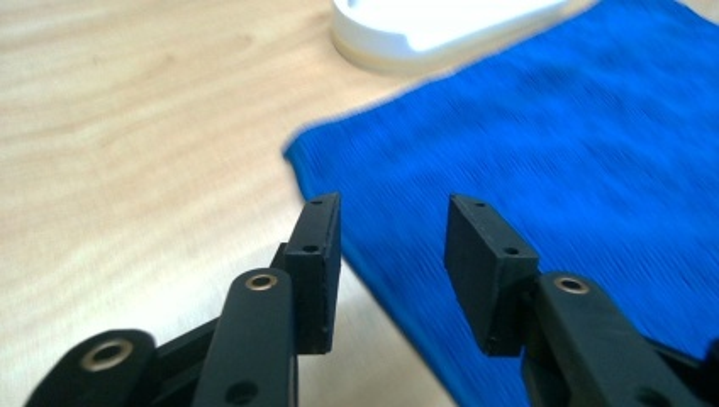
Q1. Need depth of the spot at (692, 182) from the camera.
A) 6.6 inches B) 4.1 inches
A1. A) 6.6 inches

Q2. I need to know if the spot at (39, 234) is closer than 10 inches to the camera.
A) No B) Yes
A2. B) Yes

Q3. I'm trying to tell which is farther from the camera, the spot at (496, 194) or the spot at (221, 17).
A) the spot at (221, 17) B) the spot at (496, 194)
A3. A) the spot at (221, 17)

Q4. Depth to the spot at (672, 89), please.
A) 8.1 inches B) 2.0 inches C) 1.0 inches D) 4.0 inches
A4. A) 8.1 inches

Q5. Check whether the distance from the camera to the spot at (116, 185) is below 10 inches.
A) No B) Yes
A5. B) Yes

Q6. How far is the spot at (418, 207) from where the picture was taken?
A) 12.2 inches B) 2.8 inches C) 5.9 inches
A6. C) 5.9 inches

